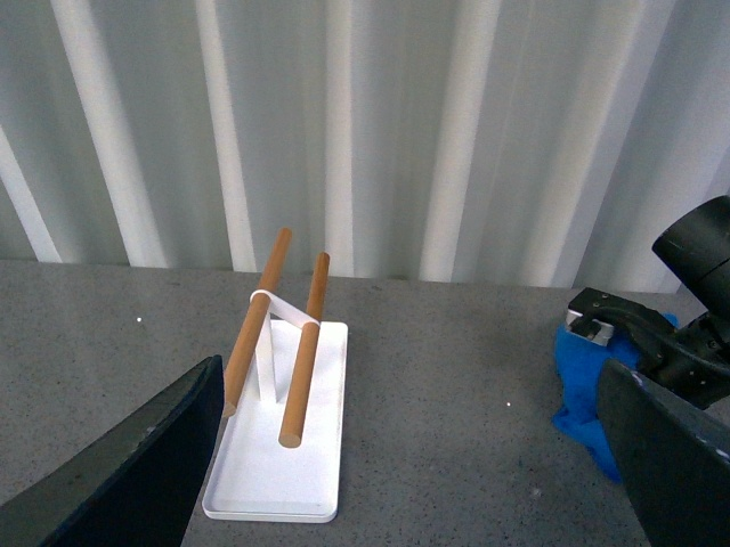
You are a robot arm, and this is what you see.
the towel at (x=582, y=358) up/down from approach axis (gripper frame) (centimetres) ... down by 21.9
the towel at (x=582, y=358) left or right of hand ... right
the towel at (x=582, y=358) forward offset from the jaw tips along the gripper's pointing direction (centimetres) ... 26.8
